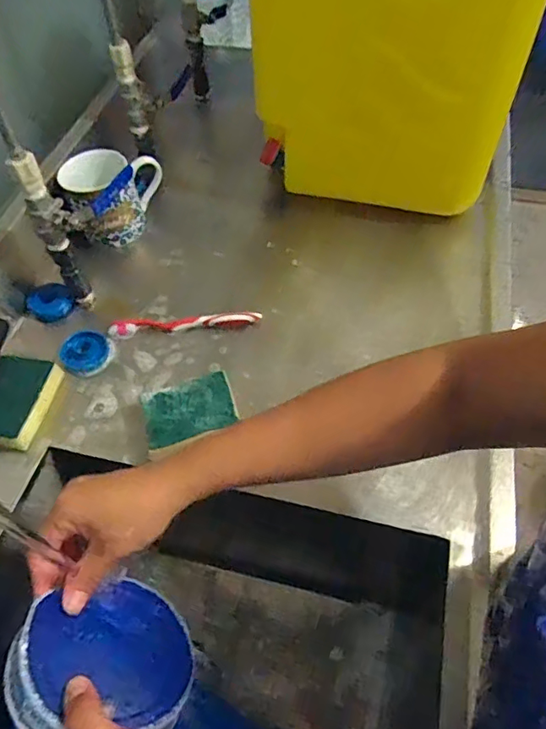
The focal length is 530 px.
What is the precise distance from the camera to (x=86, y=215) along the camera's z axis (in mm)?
584

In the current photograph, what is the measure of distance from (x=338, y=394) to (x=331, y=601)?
52.8cm

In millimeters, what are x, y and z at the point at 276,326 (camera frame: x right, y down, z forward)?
(5, -47, 653)

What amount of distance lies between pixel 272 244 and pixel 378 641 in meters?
0.576

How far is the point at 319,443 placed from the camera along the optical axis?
14.14 inches

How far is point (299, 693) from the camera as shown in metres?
0.731

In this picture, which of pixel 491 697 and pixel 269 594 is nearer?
pixel 491 697

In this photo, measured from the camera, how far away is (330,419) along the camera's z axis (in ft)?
1.160

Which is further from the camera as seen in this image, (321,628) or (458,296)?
(321,628)

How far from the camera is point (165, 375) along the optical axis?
61.3 centimetres

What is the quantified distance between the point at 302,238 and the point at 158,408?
317 mm

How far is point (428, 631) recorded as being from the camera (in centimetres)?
73.9

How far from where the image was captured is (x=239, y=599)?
79.3cm

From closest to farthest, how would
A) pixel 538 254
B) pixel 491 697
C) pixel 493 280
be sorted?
pixel 491 697 → pixel 493 280 → pixel 538 254

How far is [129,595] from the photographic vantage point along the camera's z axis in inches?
15.70

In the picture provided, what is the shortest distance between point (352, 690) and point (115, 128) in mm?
843

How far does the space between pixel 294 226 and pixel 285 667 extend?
2.051 feet

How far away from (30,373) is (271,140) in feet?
1.509

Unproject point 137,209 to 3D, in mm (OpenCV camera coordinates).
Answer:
(-185, -212, 721)

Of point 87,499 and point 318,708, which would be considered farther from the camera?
point 318,708

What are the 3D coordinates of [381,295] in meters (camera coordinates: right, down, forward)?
(0.141, -0.089, 0.685)

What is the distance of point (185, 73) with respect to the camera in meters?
0.898

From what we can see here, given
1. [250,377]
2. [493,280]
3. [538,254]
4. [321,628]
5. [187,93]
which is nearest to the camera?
[250,377]
